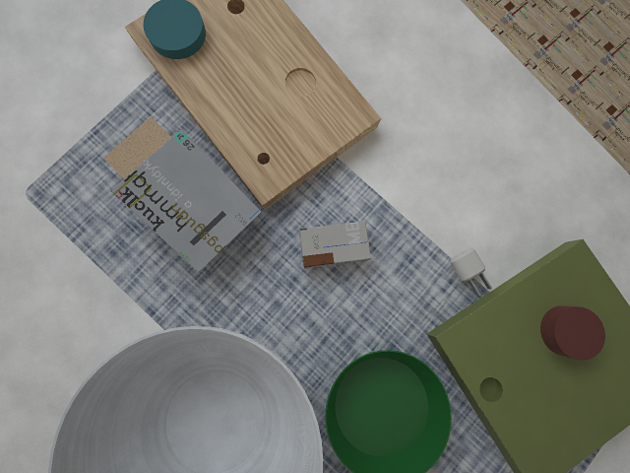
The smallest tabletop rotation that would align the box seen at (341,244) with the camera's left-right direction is 7 degrees.
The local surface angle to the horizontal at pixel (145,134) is 0 degrees.
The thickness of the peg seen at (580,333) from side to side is 43 millimeters.
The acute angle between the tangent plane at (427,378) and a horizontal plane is 69 degrees.
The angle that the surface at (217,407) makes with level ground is 0 degrees.
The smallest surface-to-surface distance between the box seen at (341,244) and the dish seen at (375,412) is 77 millimeters.
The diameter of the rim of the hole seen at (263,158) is 11 millimeters.
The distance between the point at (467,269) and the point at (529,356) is 89 millimeters.
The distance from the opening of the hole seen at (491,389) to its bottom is 9 millimeters.
